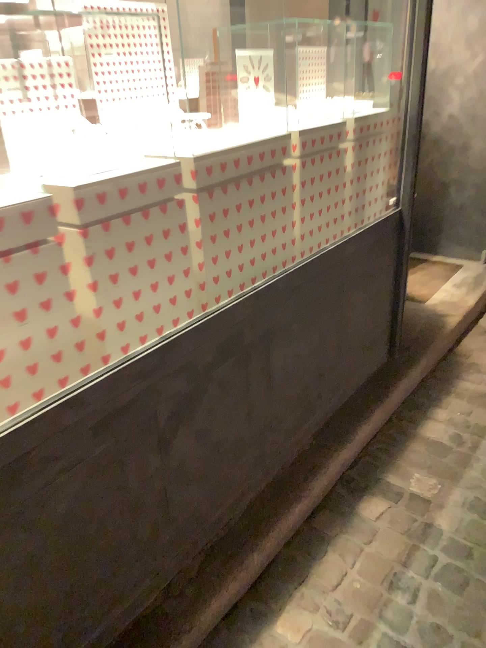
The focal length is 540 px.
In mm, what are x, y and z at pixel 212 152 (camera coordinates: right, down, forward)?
(-85, -476, 1553)

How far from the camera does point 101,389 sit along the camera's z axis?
110cm

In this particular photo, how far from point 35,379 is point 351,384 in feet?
4.56

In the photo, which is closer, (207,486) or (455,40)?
(207,486)

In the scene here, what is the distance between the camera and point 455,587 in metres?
1.52

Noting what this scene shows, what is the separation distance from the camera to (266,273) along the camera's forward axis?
182cm

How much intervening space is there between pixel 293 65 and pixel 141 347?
358cm

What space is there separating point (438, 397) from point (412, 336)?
36cm

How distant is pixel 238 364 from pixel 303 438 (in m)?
0.59

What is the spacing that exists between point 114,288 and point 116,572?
0.68 m

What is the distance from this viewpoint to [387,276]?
2.25m

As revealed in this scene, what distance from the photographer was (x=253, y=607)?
146cm

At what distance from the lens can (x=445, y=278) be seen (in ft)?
10.9

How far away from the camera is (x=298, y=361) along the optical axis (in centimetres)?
179

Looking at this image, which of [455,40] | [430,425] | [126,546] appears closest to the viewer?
[126,546]

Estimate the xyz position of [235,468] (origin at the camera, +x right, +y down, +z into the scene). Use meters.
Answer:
(-0.02, 0.46, 1.63)

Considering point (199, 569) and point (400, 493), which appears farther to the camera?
point (400, 493)

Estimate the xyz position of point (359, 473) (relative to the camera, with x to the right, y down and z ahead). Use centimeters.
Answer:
(42, 57, 195)

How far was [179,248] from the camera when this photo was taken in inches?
59.1

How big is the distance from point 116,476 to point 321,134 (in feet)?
4.80

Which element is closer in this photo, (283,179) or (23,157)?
(23,157)

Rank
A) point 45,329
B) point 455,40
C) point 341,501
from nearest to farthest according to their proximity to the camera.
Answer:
point 45,329 < point 341,501 < point 455,40

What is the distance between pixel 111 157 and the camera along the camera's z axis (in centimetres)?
141
